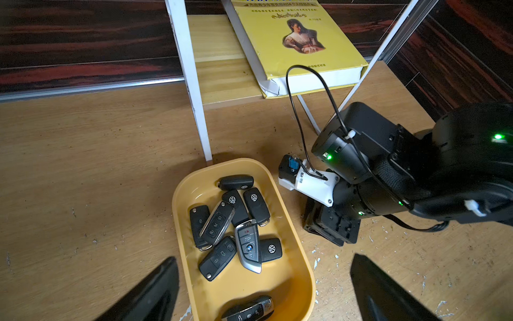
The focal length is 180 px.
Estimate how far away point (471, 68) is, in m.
0.510
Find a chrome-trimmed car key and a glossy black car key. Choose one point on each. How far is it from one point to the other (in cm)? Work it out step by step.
Chrome-trimmed car key: pixel (220, 218), depth ~ 30.6 cm
Glossy black car key: pixel (257, 310), depth ~ 27.1 cm
Offset across the image ~ 13.5 cm
Depth offset = 30.6 - 27.1 = 3.5 cm
Straight-line distance = sqrt(offset across the image**2 + depth offset**2) = sqrt(13.5**2 + 3.5**2) = 13.9 cm
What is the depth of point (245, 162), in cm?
33.1
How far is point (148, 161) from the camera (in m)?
0.360
